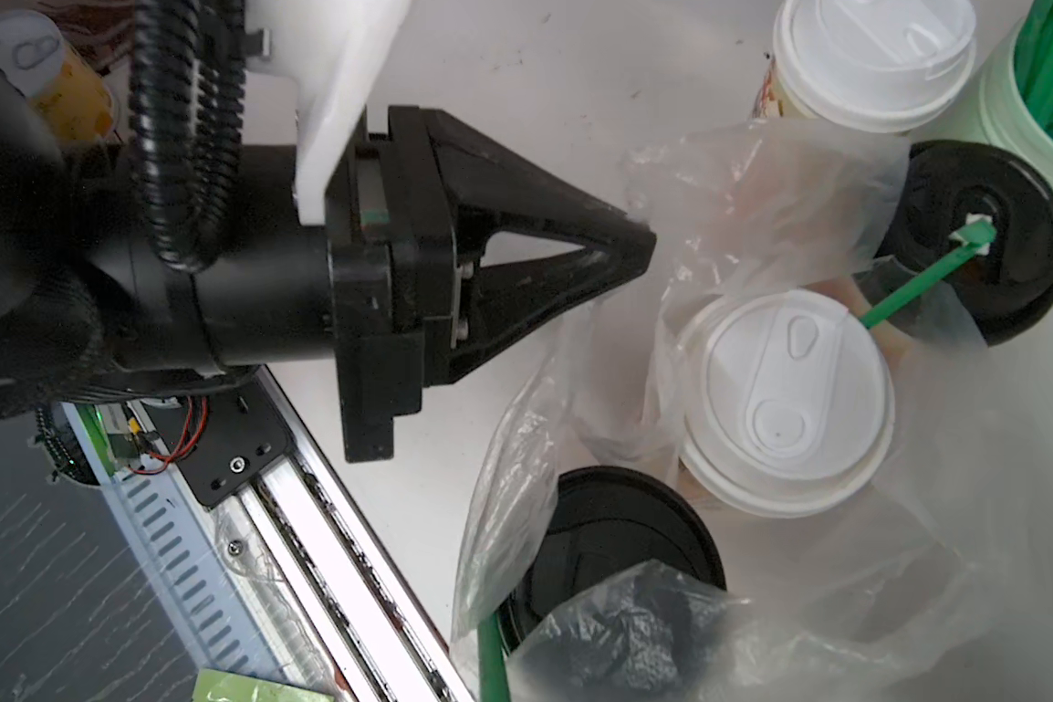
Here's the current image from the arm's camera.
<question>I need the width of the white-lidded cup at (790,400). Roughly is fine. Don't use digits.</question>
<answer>seventy-nine millimetres</answer>
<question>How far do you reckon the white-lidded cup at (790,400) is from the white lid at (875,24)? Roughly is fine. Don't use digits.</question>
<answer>one hundred seventy-three millimetres</answer>
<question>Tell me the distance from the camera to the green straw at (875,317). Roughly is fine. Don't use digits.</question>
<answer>two hundred forty-two millimetres</answer>
